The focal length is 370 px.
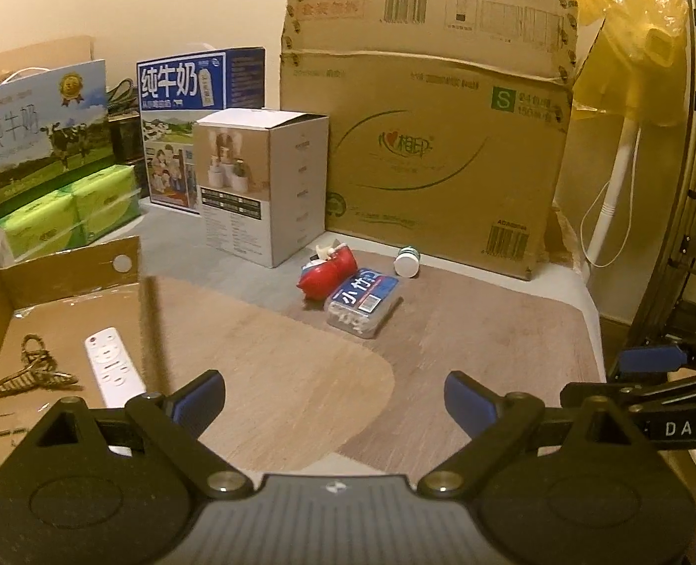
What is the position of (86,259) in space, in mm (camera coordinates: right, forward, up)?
(-313, 365, 28)

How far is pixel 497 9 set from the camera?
32.4 cm

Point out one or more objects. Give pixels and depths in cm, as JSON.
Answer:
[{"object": "wood-grain desk", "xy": [470, 328], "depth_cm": 39.3}, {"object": "blue label", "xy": [363, 301], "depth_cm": 37.3}, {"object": "open cardboard tray", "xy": [66, 263], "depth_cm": 35.2}, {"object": "red figurine", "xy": [327, 274], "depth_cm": 38.5}, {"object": "big cardboard carton", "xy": [435, 168], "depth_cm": 45.3}, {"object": "white remote", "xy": [111, 364], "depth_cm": 28.1}]

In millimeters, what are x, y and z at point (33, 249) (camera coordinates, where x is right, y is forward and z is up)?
(-443, 381, 48)

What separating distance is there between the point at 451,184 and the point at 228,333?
0.325 meters

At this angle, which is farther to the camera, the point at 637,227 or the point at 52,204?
the point at 637,227

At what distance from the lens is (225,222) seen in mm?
465

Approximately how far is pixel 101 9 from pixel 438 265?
1904 mm

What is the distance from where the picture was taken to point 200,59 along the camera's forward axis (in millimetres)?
437

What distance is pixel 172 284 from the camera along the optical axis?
42.0 cm

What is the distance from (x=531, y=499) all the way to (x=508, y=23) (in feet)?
1.536

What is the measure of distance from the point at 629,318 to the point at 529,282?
0.887 m

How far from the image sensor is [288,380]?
317 millimetres

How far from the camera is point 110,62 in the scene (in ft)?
4.094

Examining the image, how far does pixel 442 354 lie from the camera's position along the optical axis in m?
0.357

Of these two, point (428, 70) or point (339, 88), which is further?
point (339, 88)

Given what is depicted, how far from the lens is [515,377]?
33.4cm

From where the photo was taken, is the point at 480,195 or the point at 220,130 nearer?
the point at 220,130
